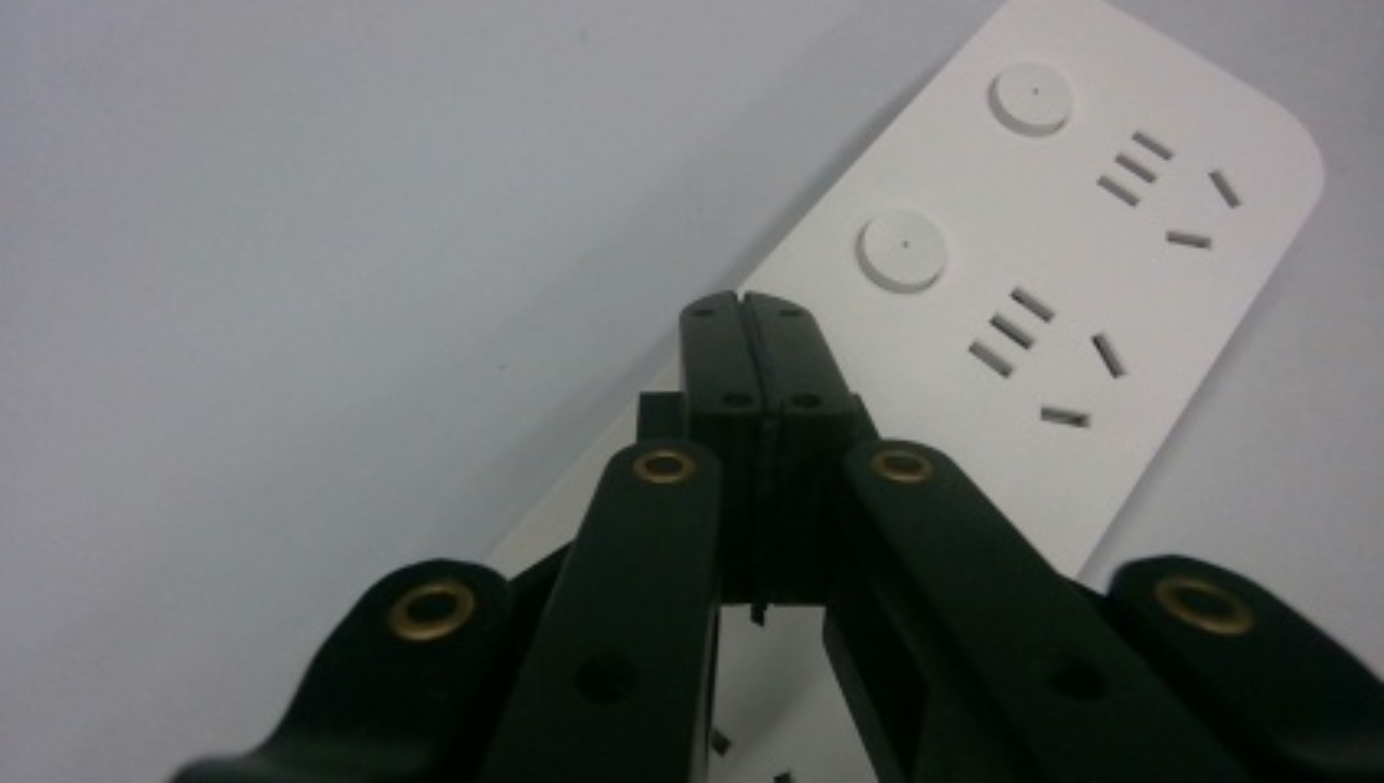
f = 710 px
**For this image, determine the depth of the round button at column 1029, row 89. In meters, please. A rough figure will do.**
Roughly 0.13 m from the viewpoint.

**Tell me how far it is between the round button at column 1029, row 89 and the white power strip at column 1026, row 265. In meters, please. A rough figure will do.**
I get 0.04 m.

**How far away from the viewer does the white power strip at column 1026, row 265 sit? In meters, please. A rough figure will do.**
It's about 0.12 m away.

